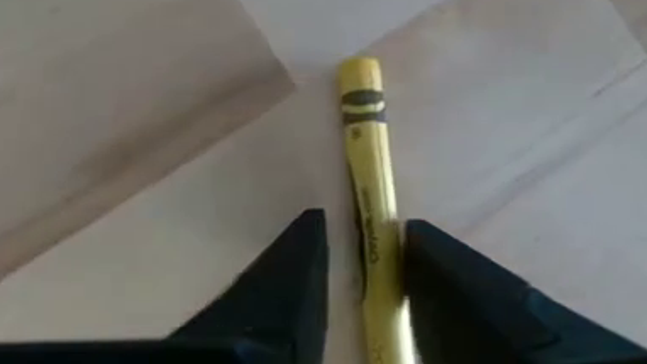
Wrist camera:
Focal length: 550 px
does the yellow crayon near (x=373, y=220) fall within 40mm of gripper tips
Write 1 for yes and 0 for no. 1
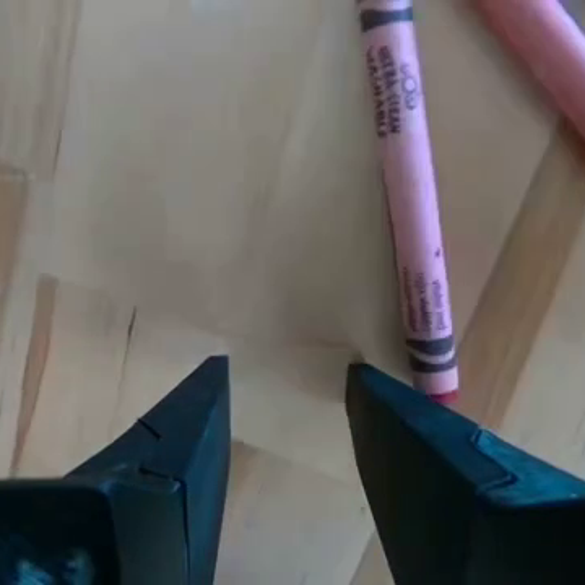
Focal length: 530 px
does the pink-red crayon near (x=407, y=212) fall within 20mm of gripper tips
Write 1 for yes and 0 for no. 0
